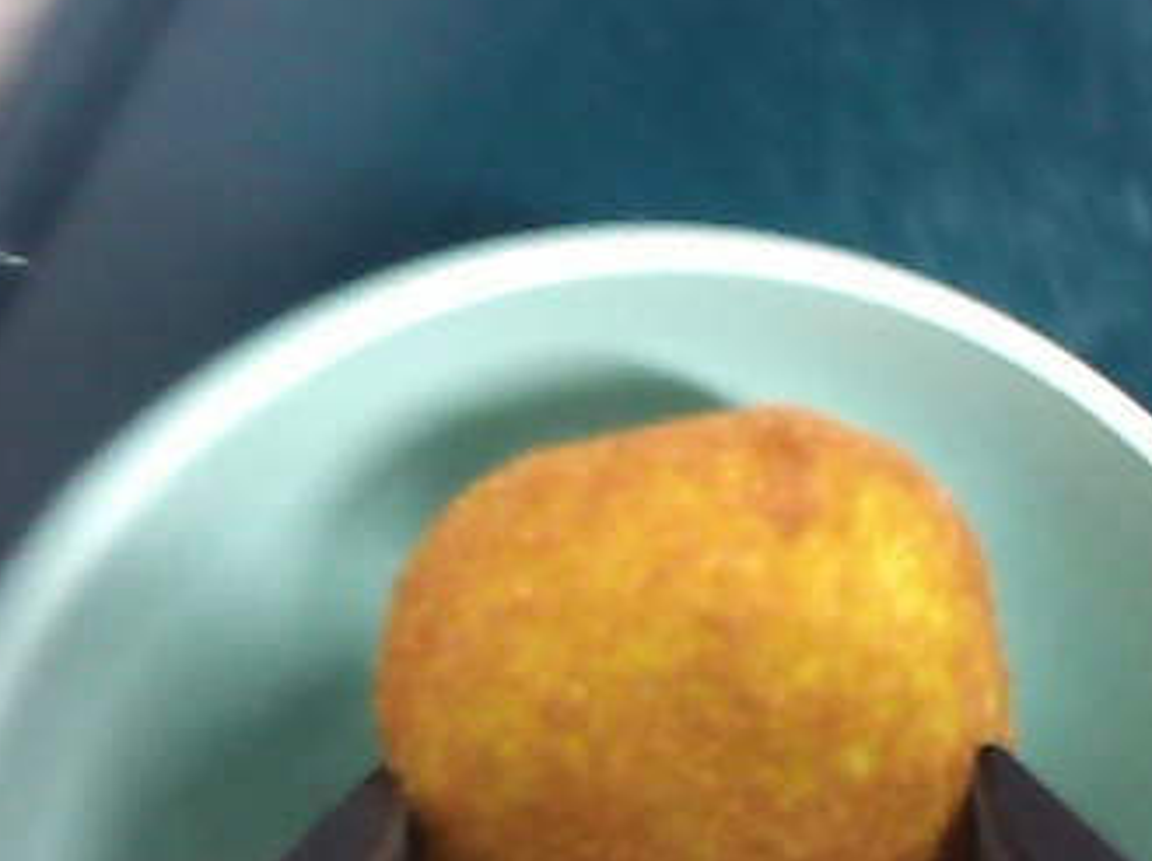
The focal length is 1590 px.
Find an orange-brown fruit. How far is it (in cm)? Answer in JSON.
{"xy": [691, 684], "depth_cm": 10.3}
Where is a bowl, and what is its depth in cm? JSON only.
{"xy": [148, 708], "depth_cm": 14.6}
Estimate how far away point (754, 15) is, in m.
0.208
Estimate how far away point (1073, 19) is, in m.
0.212
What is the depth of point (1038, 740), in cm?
16.3
